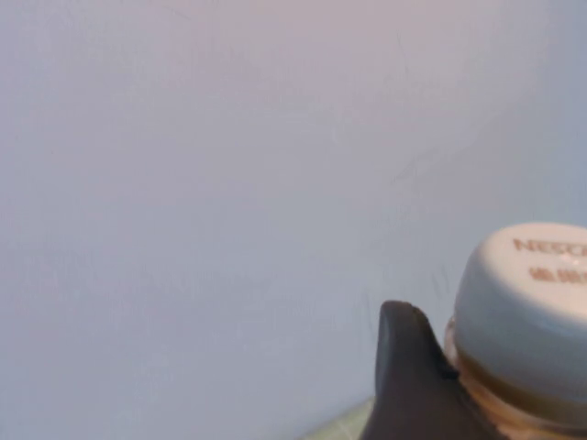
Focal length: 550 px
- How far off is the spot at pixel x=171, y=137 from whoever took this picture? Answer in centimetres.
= 49.2
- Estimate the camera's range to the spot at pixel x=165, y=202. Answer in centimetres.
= 51.8
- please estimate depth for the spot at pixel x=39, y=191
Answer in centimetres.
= 45.8
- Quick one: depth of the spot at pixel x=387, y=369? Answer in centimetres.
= 8.3
